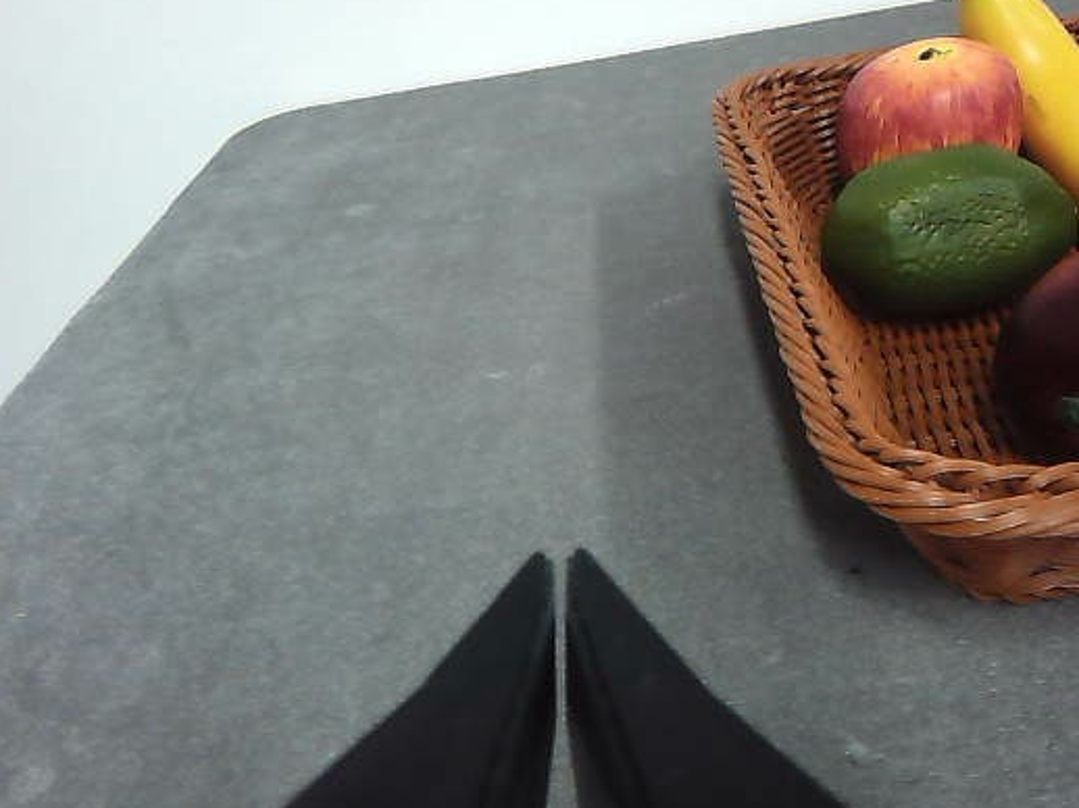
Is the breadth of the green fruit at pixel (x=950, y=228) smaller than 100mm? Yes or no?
yes
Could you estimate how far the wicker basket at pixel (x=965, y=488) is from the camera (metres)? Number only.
0.200
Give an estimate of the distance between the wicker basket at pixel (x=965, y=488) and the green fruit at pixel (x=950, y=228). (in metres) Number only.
0.133
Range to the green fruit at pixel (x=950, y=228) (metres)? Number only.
0.307
